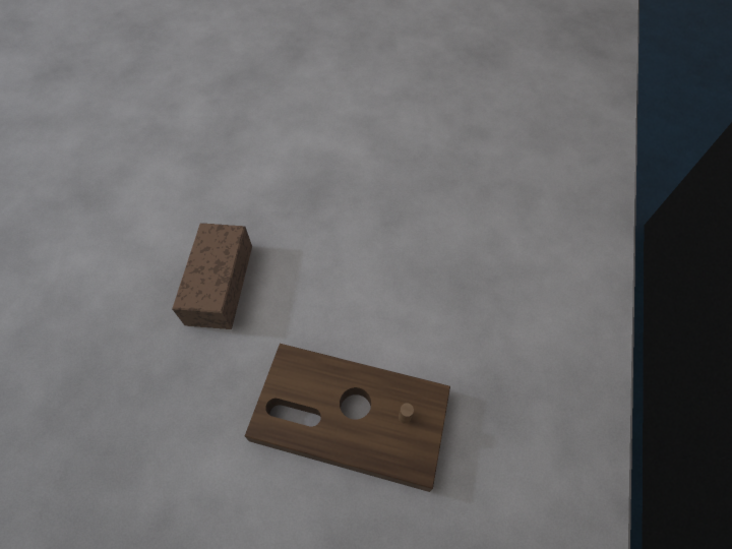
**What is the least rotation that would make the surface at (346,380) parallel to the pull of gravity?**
90 deg.

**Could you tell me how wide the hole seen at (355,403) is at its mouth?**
17 mm.

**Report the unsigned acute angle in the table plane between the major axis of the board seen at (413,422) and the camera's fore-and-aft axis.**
76 deg.

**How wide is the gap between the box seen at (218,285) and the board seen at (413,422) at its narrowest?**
36 mm.

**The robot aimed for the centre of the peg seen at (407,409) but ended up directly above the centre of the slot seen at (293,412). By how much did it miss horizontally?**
60 mm.

